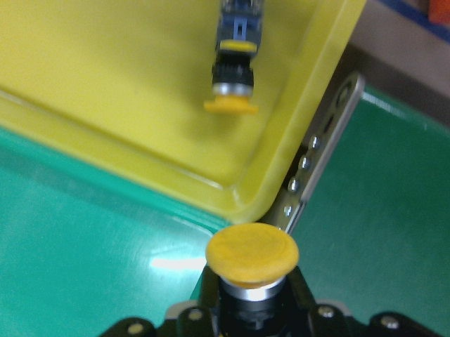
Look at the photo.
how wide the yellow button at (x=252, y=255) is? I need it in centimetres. Around 3.8 cm
